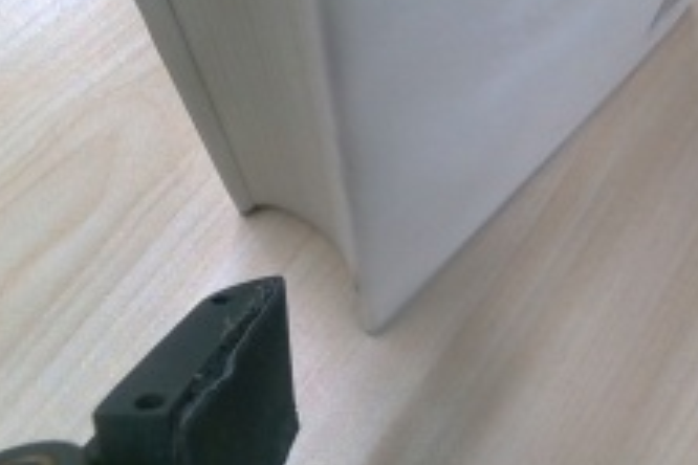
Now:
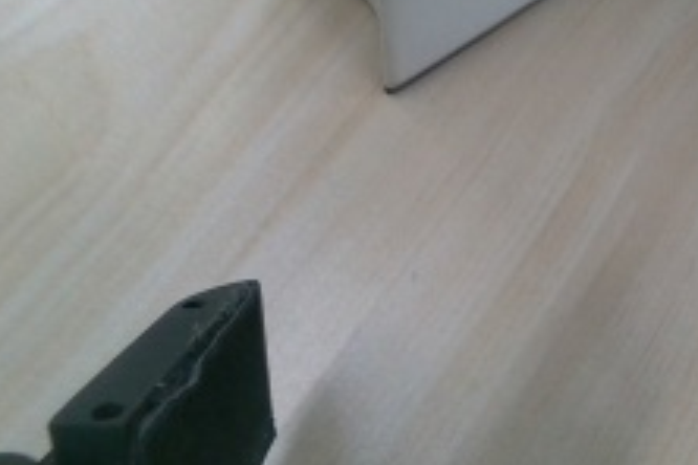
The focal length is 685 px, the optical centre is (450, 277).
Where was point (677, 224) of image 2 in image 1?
[647, 204]
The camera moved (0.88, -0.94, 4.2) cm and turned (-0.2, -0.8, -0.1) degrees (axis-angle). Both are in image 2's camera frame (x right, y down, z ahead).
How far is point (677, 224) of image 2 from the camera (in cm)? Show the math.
In image 1: (647, 204)
Lens distortion: small
Without the rotation = (647, 204) rotated by (0.2, 0.8, 0.1) degrees = (658, 202)
Disparity in y = 202 − 224 = -22 px
Pixels from centre = 202 − 277 = -75 px
Depth = (focal length × move down − pixels from centre × move ahead) ÷ disparity = (685 × (-0.94) − (-75) × 4.2) ÷ (-22) = (-643.9 − (-315)) ÷ (-22) = -328.9 ÷ (-22) = 14.9 cm
